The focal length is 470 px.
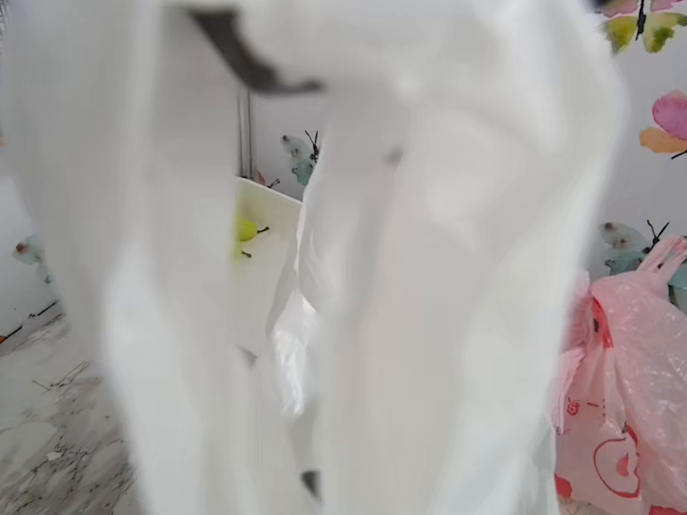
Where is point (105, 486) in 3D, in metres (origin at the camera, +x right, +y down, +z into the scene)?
(-0.213, 0.190, 0.424)

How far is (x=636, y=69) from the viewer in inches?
24.04

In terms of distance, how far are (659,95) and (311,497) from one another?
0.725m

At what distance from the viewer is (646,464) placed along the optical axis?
41.1 cm

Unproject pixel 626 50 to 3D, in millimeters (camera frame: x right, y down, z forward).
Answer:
(358, -249, 604)

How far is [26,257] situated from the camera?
0.556 meters

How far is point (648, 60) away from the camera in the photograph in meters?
0.601

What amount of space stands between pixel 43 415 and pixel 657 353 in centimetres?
56.4

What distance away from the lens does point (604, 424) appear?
1.338ft

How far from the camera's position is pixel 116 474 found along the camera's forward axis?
17.04 inches

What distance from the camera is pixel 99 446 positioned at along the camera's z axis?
17.70 inches

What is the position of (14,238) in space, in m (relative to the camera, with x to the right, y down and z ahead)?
(-0.388, -0.022, 0.535)

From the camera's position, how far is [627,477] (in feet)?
1.346

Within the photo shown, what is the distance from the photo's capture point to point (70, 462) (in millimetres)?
436
